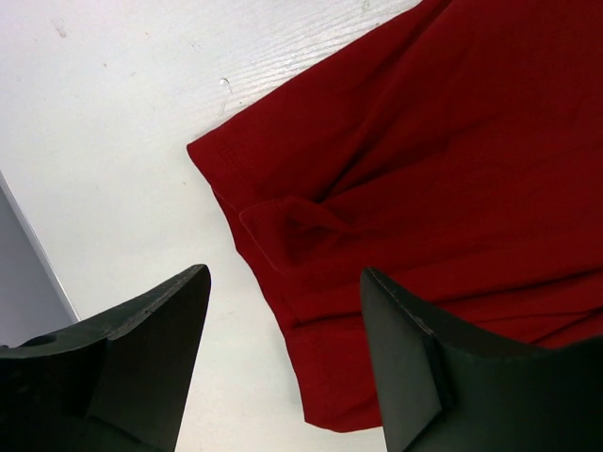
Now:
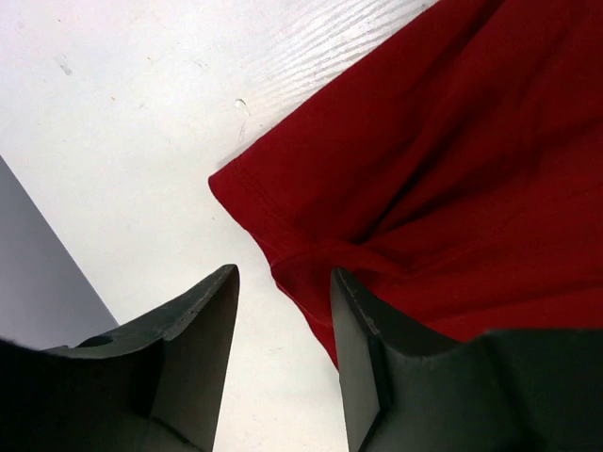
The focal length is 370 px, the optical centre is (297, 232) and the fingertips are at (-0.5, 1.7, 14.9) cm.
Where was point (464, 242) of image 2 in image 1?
[395, 208]
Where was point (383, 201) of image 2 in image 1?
[336, 171]
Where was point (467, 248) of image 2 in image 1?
[397, 213]
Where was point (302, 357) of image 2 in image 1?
[251, 322]
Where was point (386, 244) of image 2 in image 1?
[337, 204]
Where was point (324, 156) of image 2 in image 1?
[291, 132]
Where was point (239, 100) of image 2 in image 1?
[224, 79]
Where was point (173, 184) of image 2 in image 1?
[151, 149]
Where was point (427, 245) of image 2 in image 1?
[367, 208]
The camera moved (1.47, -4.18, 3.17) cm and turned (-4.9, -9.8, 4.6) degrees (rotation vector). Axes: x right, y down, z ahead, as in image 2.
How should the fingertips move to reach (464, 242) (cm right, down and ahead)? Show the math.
Same point in image 1: (395, 208)
Lens distortion: small
Without the rotation = (395, 208) rotated by (4.9, 9.8, -4.6) degrees = (464, 162)
Parallax in y = 162 - 242 = -80 px
Pixels from centre = 162 - 232 = -70 px
Depth = (focal length * move down - pixels from centre * move ahead) / parallax = (370 * (-4.18) - (-70) * 3.17) / (-80) = (-1546.6 - (-221.9)) / (-80) = -1324.7 / (-80) = 16.6 cm
Right of the camera = (x - centre x) * depth / focal length = (464 - 297) * 16.6 / 370 = 7.5 cm
Down from the camera = (y - centre y) * depth / focal length = (242 - 232) * 16.6 / 370 = 0.4 cm
Offset = (right, down, depth) - fingertips = (7.5, 0.4, 16.6) - (-0.5, 1.7, 14.9) = (8.0, -1.3, 1.7) cm
Would the fingertips close on that exact spot? no
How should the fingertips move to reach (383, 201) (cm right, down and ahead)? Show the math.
Same point in image 1: (336, 171)
Lens distortion: small
Without the rotation = (336, 171) rotated by (4.9, 9.8, -4.6) degrees = (396, 130)
Parallax in y = 130 - 201 = -71 px
Pixels from centre = 130 - 232 = -102 px
Depth = (focal length * move down - pixels from centre * move ahead) / parallax = (370 * (-4.18) - (-102) * 3.17) / (-71) = (-1546.6 - (-323.34)) / (-71) = -1223.26 / (-71) = 17.2 cm
Right of the camera = (x - centre x) * depth / focal length = (383 - 297) * 17.2 / 370 = 4.0 cm
Down from the camera = (y - centre y) * depth / focal length = (201 - 232) * 17.2 / 370 = -1.4 cm
Offset = (right, down, depth) - fingertips = (4.0, -1.4, 17.2) - (-0.5, 1.7, 14.9) = (4.5, -3.1, 2.3) cm
Would the fingertips close on that exact spot? no
